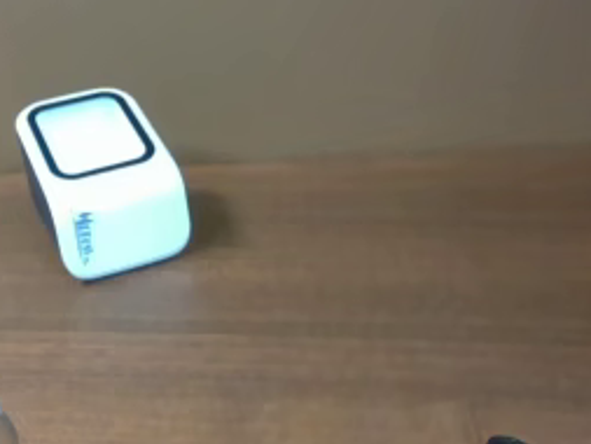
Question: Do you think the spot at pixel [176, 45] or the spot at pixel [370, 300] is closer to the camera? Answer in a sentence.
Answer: Comparing how far the spot at pixel [176, 45] and the spot at pixel [370, 300] are from the camera, the nearer is the spot at pixel [370, 300].

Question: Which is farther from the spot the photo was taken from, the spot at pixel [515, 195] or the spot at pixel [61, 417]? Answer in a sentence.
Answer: Comparing the spot at pixel [61, 417] and the spot at pixel [515, 195], the more distant object is the spot at pixel [515, 195].

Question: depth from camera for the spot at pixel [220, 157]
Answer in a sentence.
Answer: The distance from the camera to the spot at pixel [220, 157] is 25.0 inches.

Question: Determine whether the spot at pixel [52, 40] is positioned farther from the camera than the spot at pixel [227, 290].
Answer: yes

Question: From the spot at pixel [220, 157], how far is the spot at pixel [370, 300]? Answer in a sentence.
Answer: Measured point to point, the spot at pixel [220, 157] and the spot at pixel [370, 300] are 8.8 inches apart.

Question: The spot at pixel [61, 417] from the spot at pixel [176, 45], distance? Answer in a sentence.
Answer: The spot at pixel [176, 45] lies at a distance from the spot at pixel [61, 417] of about 12.6 inches.

